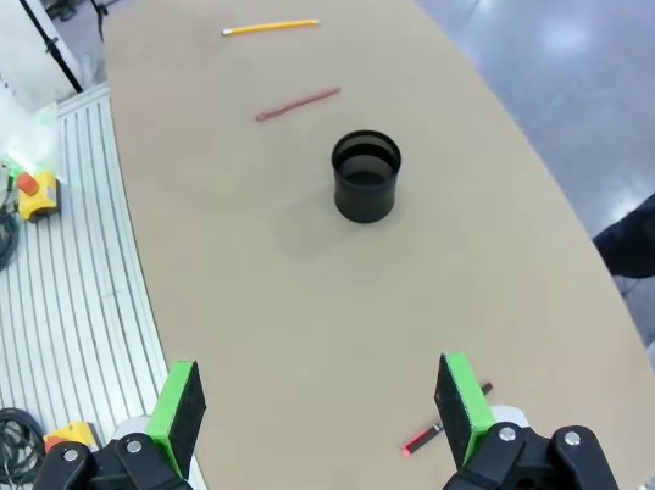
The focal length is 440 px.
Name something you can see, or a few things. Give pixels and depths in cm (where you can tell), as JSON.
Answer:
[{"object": "ribbed floor strip", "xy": [33, 306], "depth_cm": 70.3}, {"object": "holder", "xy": [367, 177]}, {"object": "marker", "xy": [421, 439], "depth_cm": 47.5}]

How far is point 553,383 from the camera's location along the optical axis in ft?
1.626

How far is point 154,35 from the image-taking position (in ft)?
2.499

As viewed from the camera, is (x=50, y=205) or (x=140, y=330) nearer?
(x=140, y=330)

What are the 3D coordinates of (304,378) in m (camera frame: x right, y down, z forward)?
(-0.027, 0.161, 0.517)

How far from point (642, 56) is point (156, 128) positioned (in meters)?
2.656

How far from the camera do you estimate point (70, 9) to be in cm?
224.9

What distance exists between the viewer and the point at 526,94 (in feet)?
6.065

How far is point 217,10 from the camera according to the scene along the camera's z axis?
777 mm

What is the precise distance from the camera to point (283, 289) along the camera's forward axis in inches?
22.09

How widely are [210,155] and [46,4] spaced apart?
2.845m

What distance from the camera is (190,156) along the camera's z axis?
0.645 metres

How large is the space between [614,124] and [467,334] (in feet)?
6.140

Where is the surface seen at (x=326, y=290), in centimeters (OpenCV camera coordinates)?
(-0.1, 5.8, 55.8)

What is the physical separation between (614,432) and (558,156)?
60.12 inches

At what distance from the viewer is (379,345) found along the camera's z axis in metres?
0.529

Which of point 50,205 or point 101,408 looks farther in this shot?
point 50,205

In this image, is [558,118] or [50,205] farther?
[558,118]
